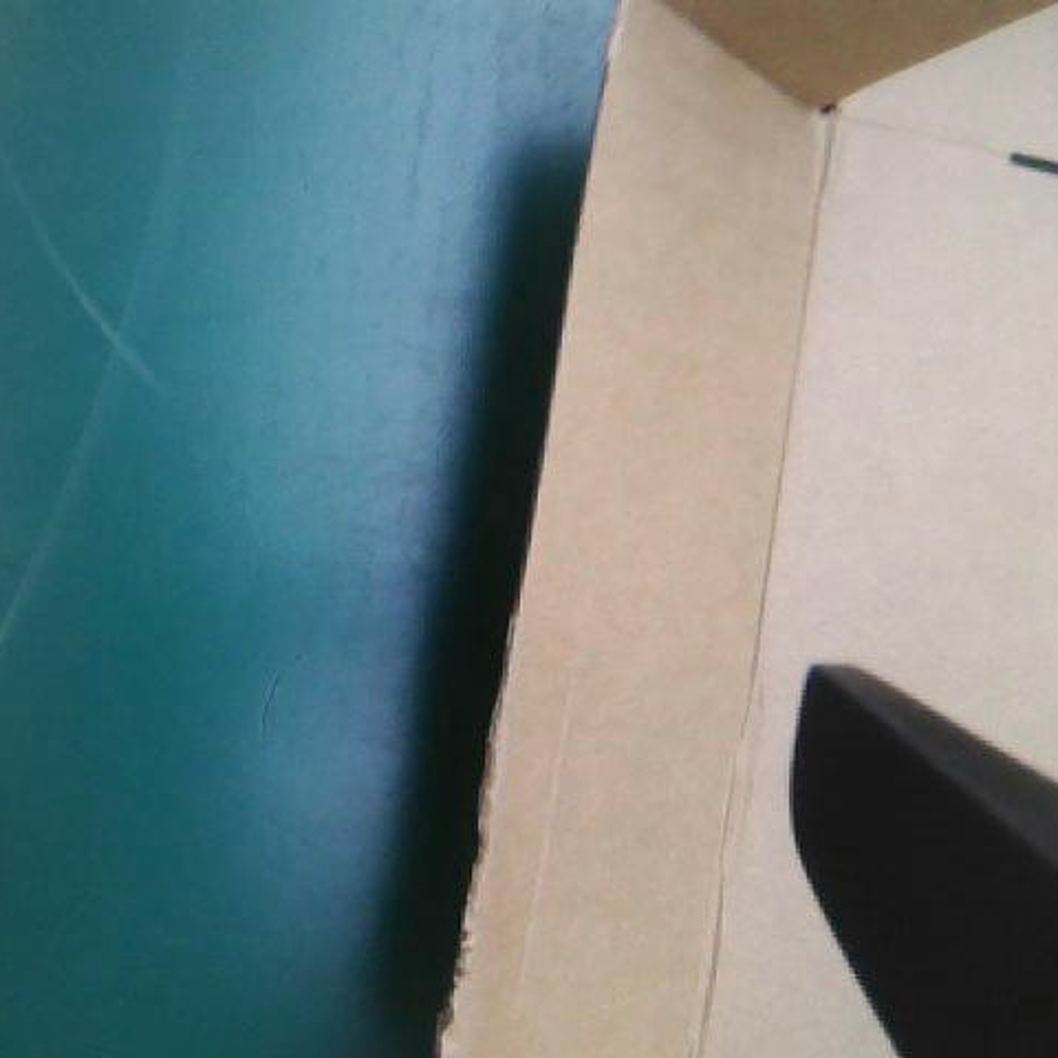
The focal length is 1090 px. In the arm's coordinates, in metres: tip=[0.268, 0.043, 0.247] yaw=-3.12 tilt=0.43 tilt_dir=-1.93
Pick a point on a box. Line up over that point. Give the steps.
Box: pixel (816, 450)
Where the gripper would land: (271, 616)
Gap right in the picture ≈ 0.161 m
Gap up in the picture ≈ 0.043 m
Picture right, in the arm's axes = (cos(yaw), sin(yaw)) = (cos(-3.12), sin(-3.12)) = (-1.000, -0.022)
Picture up, in the arm's axes = (-sin(yaw), cos(yaw)) = (0.022, -1.000)
Move = gap right × picture right + gap up × picture up = 0.161 × (-1.000, -0.022) + 0.043 × (0.022, -1.000) = (-0.160, -0.047) m
New position = tip + move = (0.268, 0.043) + (-0.160, -0.047) = (0.108, -0.004) m
Length of the move = √((-0.160)² + (-0.047)²) = 0.167 m
Lined up before moving (within 0.02 m)? 0.167 ≥ 0.02, so no
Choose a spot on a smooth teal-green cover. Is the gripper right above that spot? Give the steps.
Smooth teal-green cover: pixel (115, 329)
Where the gripper would land: (271, 616)
Gap right in the picture ≈ -0.040 m
Gap up in the picture ≈ 0.079 m
Picture right, in the arm's axes = (cos(yaw), sin(yaw)) = (cos(-3.12), sin(-3.12)) = (-1.000, -0.022)
Picture up, in the arm's axes = (-sin(yaw), cos(yaw)) = (0.022, -1.000)
Move = gap right × picture right + gap up × picture up = -0.040 × (-1.000, -0.022) + 0.079 × (0.022, -1.000) = (0.042, -0.078) m
New position = tip + move = (0.268, 0.043) + (0.042, -0.078) = (0.310, -0.035) m
Length of the move = √(0.042² + (-0.078)²) = 0.089 m
Lined up (within 0.02 m)? 0.089 ≥ 0.02, so no
